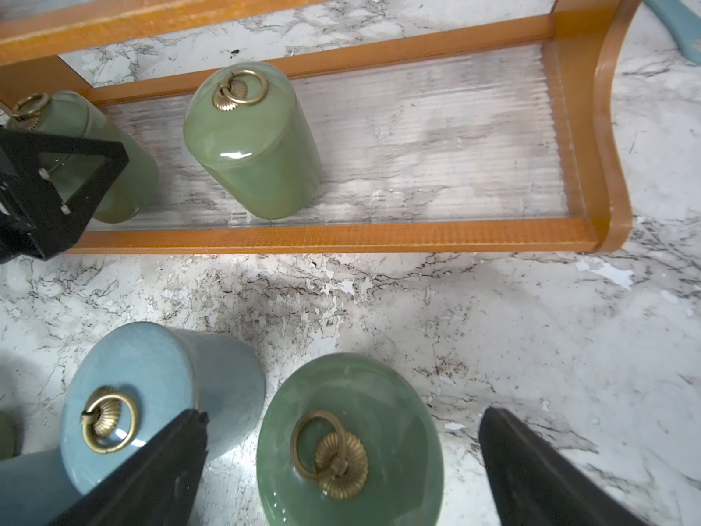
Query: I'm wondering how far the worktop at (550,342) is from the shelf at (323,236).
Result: 16.5 cm
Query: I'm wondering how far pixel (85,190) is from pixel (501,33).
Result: 32.9 cm
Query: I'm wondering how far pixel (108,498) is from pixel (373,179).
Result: 23.2 cm
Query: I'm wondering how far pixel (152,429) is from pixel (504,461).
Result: 14.0 cm
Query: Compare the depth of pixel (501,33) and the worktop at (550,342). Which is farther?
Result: Pixel (501,33)
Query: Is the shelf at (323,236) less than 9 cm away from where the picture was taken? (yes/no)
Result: No
